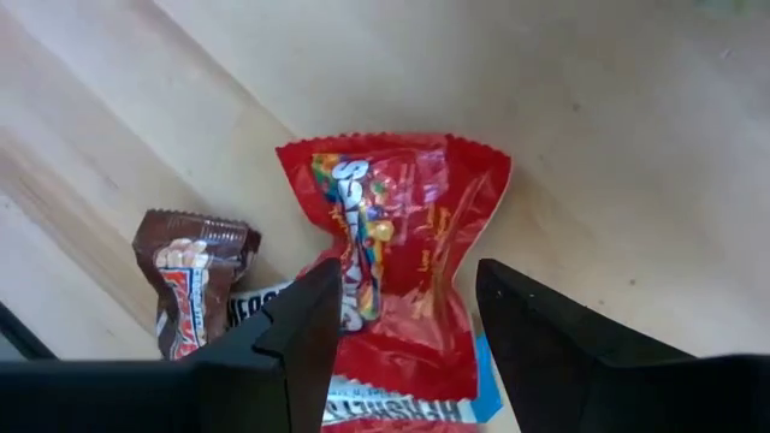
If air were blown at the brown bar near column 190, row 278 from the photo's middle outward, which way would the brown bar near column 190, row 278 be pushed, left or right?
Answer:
left
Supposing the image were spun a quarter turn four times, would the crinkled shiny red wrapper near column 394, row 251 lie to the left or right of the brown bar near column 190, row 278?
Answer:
right
